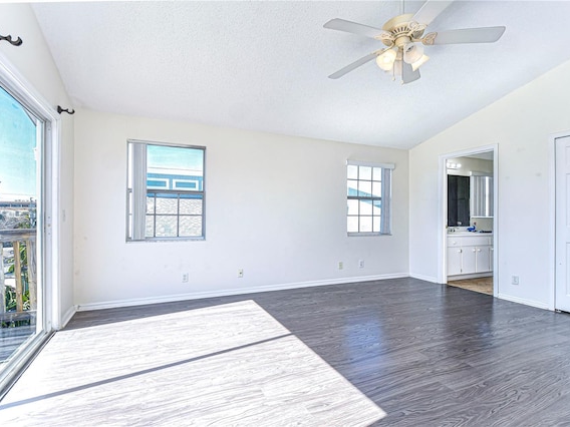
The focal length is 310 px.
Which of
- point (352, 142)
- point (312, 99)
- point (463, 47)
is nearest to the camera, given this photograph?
point (463, 47)

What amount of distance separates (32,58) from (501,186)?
16.7 ft

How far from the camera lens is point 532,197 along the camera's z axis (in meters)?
3.82

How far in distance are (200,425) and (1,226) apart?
5.83 ft

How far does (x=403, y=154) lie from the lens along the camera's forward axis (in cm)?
550

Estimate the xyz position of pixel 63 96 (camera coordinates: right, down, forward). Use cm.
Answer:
(-219, -116, 313)

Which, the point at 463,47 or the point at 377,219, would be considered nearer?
the point at 463,47

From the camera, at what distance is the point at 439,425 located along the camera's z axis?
163 centimetres

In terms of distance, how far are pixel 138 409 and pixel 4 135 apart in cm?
195

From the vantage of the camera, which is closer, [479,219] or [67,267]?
[67,267]

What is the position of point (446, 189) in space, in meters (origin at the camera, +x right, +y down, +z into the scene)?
(2.52, -0.37, 4.93)

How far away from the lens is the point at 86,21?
246cm

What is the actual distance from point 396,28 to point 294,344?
2.54 metres

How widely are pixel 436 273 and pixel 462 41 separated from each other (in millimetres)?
3745

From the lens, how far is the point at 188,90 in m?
3.39

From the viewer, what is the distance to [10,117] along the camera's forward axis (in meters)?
2.18

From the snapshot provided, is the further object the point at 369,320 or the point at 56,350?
the point at 369,320

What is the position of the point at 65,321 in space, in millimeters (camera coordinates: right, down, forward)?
(-2161, 1063, 3107)

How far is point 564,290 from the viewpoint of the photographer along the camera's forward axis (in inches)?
139

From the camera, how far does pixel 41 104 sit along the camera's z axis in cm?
252

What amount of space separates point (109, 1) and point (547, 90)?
4558 millimetres

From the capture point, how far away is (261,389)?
1.96 m

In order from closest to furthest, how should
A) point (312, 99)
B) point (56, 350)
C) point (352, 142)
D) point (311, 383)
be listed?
point (311, 383), point (56, 350), point (312, 99), point (352, 142)
